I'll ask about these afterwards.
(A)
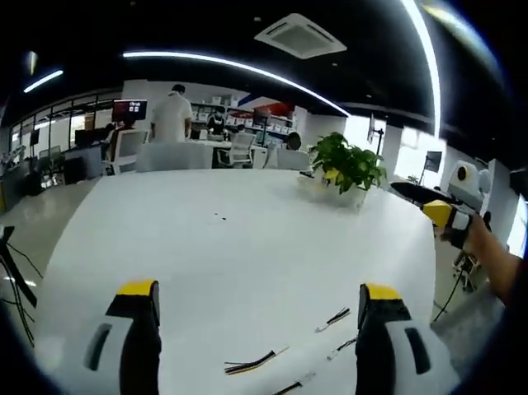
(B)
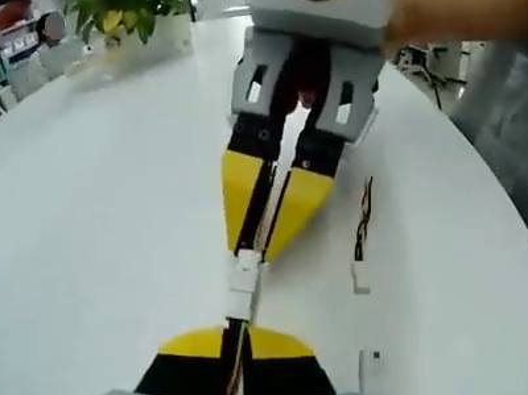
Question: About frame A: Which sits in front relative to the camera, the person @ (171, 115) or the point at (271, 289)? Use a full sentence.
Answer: Between the point at (271, 289) and the person @ (171, 115), the nearer to the camera turns out to be the point at (271, 289).

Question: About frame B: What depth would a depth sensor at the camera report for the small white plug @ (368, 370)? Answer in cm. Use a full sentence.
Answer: Along the camera's viewing axis, the small white plug @ (368, 370) is 10.4cm out.

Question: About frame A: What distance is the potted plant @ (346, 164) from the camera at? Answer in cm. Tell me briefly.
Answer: The potted plant @ (346, 164) is at a depth of 67.2cm.

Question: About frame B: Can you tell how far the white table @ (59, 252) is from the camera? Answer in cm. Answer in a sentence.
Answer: The distance from the camera to the white table @ (59, 252) comes out to 16.7cm.

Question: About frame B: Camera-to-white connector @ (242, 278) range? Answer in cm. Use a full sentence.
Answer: The range from the camera to the white connector @ (242, 278) is 13.5cm.

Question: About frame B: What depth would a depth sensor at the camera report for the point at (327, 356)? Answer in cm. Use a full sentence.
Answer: The z-distance from the camera to the point at (327, 356) is 11.3cm.

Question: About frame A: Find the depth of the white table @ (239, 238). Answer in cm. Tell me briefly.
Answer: The white table @ (239, 238) is at a depth of 41.2cm.

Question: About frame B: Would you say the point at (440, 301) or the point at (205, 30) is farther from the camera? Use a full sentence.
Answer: Depth comparison of the point at (440, 301) and the point at (205, 30): the farther is the point at (205, 30).

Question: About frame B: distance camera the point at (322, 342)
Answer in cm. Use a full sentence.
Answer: Seen from the camera, the point at (322, 342) lies at a depth of 11.9cm.

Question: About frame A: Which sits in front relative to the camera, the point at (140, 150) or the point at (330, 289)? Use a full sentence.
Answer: Between the point at (330, 289) and the point at (140, 150), the nearer to the camera turns out to be the point at (330, 289).

